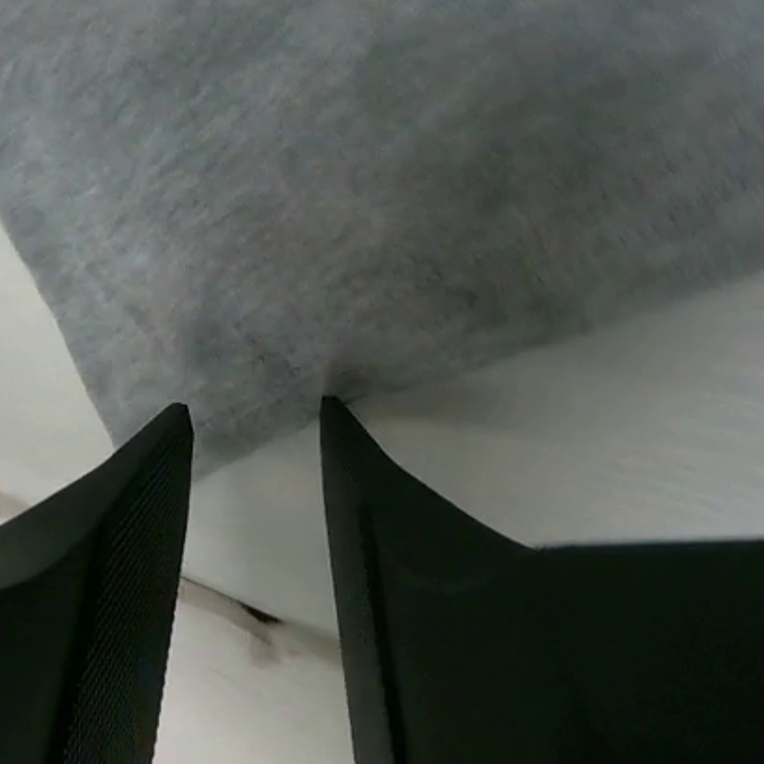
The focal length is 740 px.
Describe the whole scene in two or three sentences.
A piece of grey, fabric-like material lies across a pale surface and fills most of the upper part of the view. Two dark gripper fingers reach in from the bottom, with their tips near the material's lower edge. At the lower left, a brownish line with a small dark mark runs across the pale surface.
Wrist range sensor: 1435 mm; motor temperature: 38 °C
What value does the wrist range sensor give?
The wrist range sensor reads 1435 mm.
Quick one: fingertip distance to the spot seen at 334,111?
About 6.1 cm
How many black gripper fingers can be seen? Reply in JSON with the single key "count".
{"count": 2}
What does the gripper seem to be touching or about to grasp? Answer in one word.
Fabric
